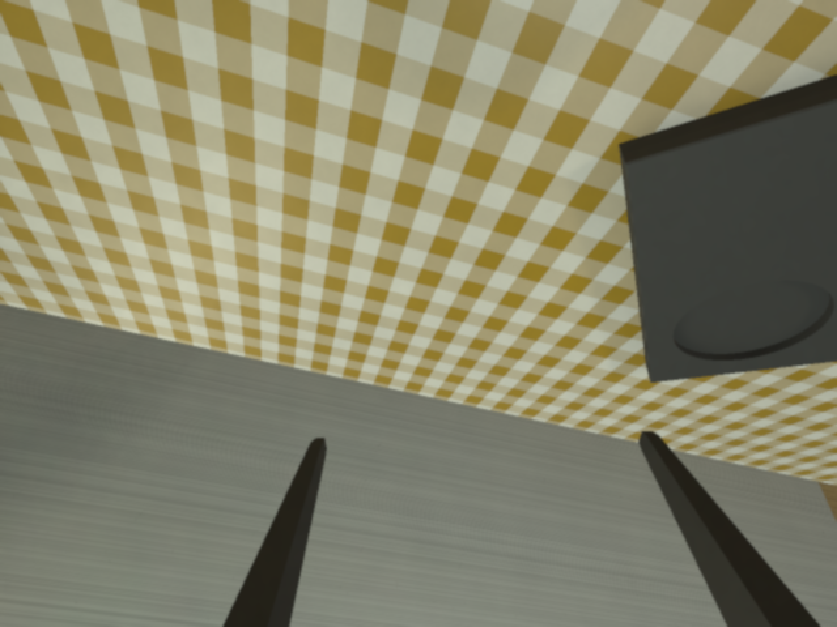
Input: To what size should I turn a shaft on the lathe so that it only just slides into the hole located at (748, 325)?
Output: about 5 cm
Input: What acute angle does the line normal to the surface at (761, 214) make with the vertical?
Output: about 0 degrees
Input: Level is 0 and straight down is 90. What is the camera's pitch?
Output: about 38 degrees
